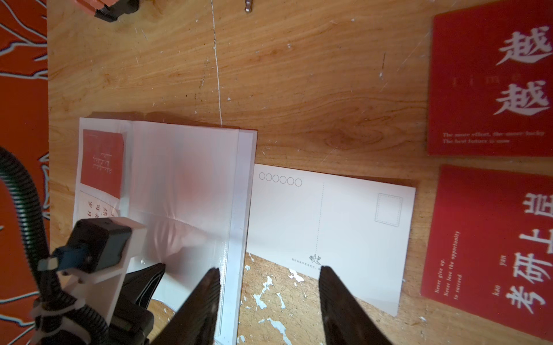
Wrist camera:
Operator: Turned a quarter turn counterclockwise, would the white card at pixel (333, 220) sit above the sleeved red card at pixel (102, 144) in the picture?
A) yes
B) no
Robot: A
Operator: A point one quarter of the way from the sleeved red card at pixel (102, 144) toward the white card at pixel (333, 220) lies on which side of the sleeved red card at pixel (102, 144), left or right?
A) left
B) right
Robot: B
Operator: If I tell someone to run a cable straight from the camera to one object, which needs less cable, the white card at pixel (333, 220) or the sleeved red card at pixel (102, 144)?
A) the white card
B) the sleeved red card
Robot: A
